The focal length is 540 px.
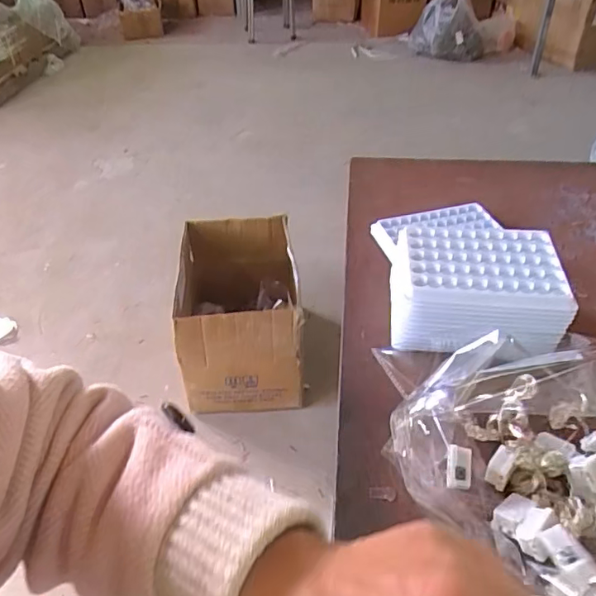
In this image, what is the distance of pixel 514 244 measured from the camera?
0.475m

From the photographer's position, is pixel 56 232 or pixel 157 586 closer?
pixel 157 586

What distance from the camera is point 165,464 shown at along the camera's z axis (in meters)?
0.282

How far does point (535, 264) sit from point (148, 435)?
33.9 cm

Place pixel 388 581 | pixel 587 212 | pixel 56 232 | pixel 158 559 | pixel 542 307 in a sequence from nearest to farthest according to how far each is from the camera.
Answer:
pixel 388 581
pixel 158 559
pixel 542 307
pixel 587 212
pixel 56 232

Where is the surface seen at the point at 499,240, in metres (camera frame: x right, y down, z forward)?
(0.174, -0.051, 0.475)

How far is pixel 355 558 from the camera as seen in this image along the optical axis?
233mm

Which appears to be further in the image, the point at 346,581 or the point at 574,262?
the point at 574,262

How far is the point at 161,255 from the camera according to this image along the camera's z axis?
5.340 ft

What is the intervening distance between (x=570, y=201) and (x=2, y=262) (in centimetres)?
171.0

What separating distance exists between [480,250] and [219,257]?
3.355ft

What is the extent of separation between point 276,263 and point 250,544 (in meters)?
1.194

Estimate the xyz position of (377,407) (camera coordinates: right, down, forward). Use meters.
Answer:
(0.065, 0.090, 0.453)

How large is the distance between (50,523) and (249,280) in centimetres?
118.0

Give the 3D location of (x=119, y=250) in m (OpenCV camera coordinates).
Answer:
(-0.599, -0.161, 1.752)

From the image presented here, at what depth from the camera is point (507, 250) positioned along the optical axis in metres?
0.474

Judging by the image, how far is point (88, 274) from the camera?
5.483ft

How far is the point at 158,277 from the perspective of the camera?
155.1 centimetres

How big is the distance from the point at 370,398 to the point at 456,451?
9.8 centimetres

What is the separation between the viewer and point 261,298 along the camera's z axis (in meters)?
1.190

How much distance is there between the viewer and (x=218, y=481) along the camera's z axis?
0.269 m

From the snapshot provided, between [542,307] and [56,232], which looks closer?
[542,307]

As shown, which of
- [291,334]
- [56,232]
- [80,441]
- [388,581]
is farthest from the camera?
[56,232]
